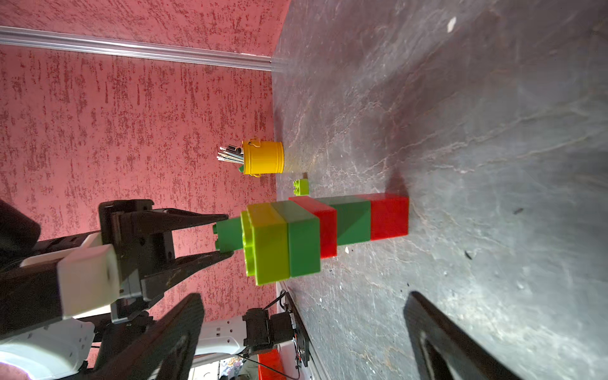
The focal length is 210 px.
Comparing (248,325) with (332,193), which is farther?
(248,325)

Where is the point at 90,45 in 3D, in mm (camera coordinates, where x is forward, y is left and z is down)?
(646, 640, -397)

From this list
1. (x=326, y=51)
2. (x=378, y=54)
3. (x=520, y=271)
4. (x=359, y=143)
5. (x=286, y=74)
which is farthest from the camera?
(x=286, y=74)

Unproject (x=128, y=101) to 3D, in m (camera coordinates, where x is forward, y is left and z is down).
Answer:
(0.696, 0.563, -0.258)

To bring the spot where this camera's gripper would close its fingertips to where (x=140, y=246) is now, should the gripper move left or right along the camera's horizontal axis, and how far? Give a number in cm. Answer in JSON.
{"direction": "left", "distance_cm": 14.8}

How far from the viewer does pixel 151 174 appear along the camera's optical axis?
724mm

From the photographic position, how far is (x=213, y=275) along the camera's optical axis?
0.80 m

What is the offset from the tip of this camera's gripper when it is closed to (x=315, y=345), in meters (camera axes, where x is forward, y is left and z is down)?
(0.343, -0.030, 0.255)

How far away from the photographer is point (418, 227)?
0.18 meters

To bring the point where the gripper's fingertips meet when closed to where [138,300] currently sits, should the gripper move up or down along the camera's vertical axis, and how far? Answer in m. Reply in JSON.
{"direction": "down", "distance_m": 0.049}

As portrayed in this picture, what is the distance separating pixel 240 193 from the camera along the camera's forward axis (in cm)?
81.3

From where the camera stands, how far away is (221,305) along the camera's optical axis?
2.661ft

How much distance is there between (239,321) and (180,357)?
0.51m

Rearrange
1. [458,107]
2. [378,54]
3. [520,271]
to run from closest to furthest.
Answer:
[520,271] → [458,107] → [378,54]

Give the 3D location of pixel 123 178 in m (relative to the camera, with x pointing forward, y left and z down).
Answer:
(0.701, 0.583, -0.023)

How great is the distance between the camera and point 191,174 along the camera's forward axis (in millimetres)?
760

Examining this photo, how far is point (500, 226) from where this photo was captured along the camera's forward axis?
12.1 centimetres

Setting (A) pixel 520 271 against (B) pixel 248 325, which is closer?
(A) pixel 520 271

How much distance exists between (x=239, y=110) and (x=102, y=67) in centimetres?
42.4

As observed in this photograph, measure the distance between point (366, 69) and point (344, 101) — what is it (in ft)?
0.17

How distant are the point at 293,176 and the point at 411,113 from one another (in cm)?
38.2

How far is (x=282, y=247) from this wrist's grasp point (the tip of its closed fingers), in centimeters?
3.2

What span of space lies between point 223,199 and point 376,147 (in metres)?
0.69

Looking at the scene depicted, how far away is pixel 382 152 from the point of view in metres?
0.21

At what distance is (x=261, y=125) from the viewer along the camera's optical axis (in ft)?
2.71

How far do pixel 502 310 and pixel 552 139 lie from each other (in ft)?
0.30

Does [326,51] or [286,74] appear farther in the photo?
[286,74]
